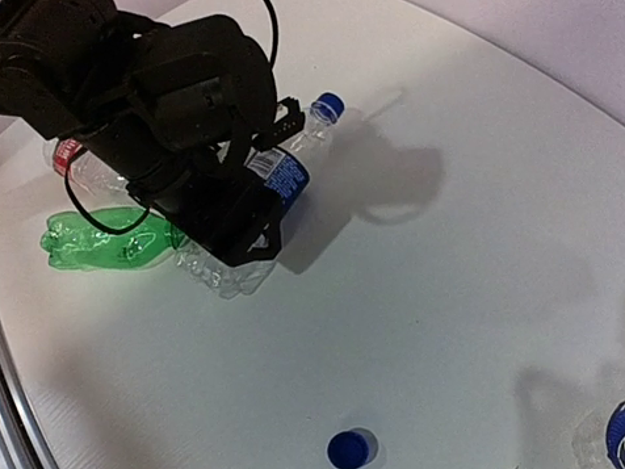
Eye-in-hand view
camera-to-blue cap seen at (349,451) distance (cm) ... 31.7
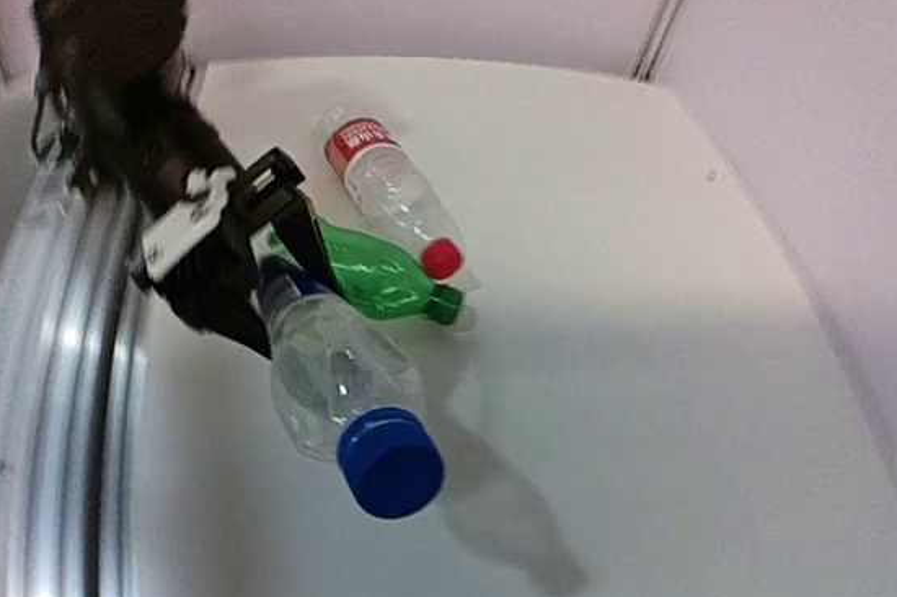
camera-to-blue cap seen at (390,460) distance (cm) ... 15.9
